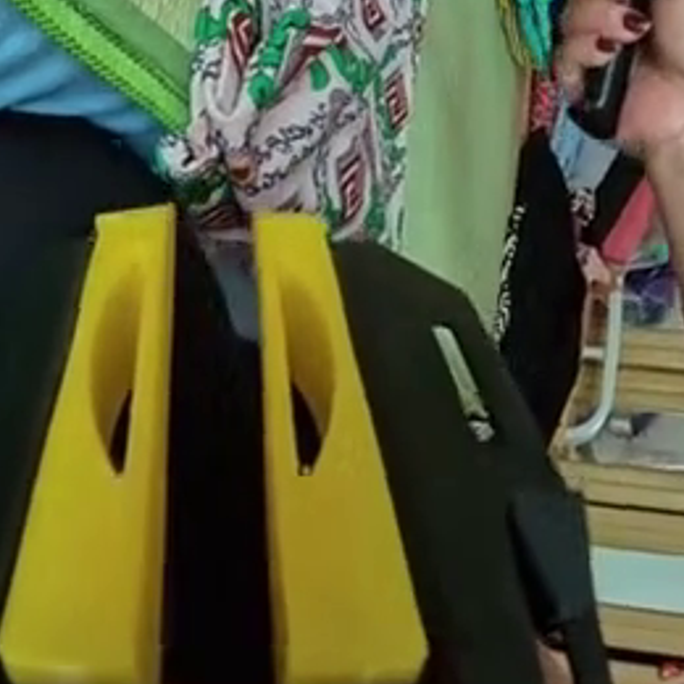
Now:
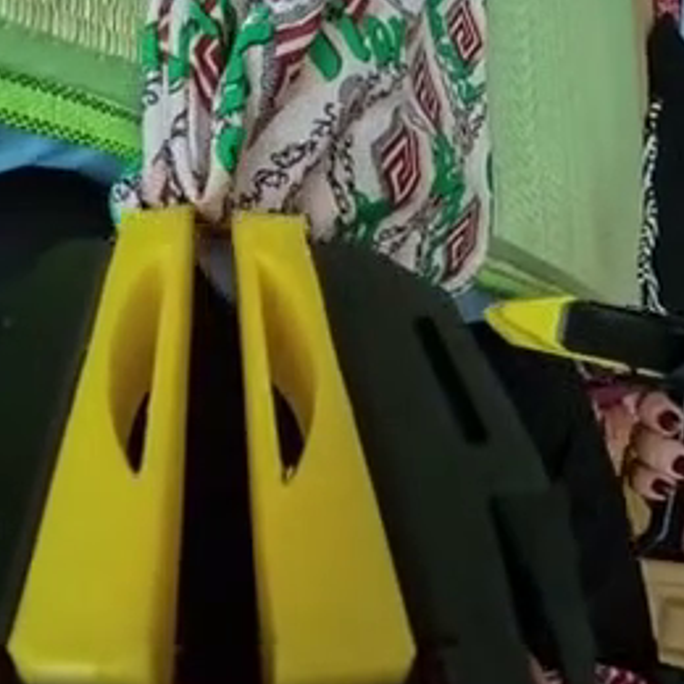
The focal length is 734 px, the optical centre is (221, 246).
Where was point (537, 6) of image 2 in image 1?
[444, 97]
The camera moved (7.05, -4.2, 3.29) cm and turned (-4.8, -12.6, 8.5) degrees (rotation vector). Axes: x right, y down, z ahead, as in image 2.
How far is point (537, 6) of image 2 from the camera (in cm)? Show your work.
Same point in image 1: (444, 97)
Lens distortion: too large to triangulate
Depth ≈ 72.3 cm
